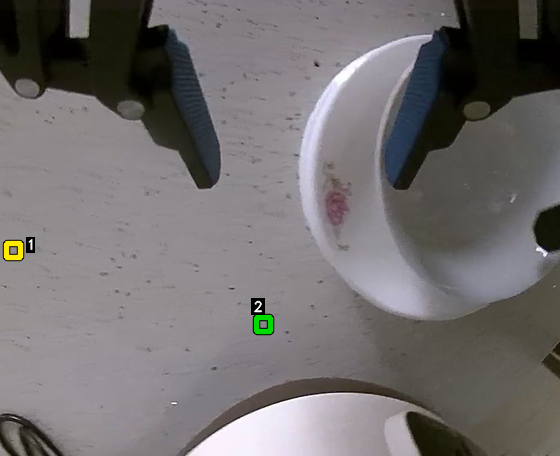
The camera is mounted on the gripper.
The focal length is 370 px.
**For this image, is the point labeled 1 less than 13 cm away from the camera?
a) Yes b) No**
b

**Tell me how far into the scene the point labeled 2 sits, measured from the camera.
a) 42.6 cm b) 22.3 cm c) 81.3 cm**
b

